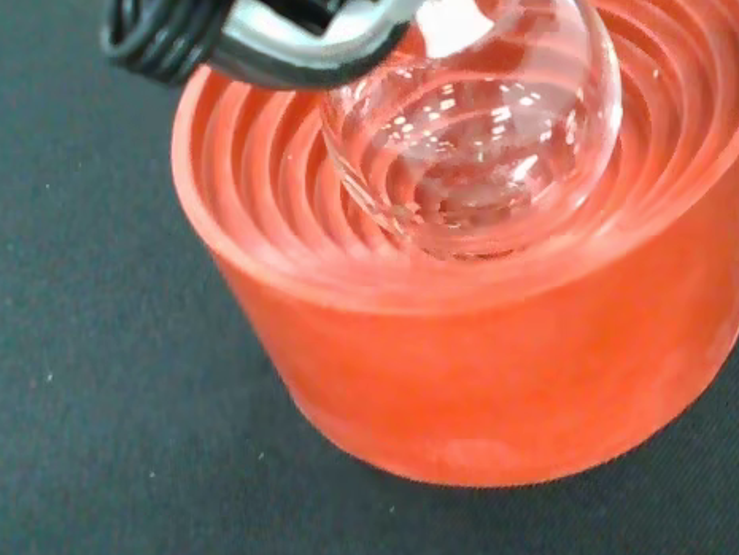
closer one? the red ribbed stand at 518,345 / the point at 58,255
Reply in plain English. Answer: The red ribbed stand at 518,345, by the look of it.
